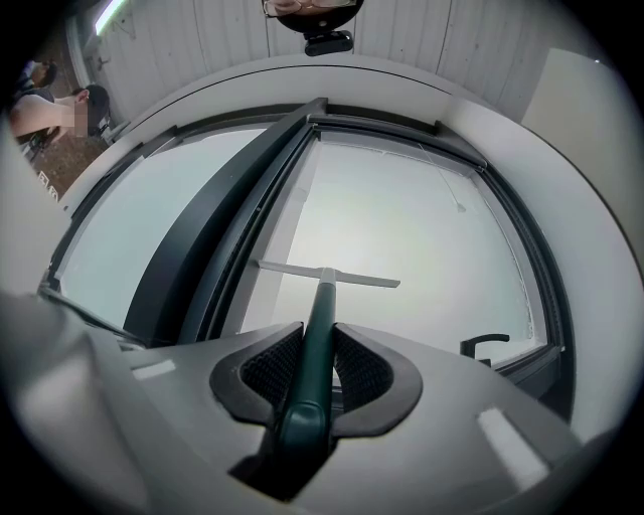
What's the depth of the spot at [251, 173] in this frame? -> Somewhere near 9.9 in.
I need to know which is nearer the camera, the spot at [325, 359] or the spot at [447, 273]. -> The spot at [325, 359], I think.
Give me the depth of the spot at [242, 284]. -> Looks like 8.1 in.
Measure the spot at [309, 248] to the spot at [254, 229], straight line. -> Roughly 4.2 in.
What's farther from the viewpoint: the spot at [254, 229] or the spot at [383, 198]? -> That's the spot at [383, 198].
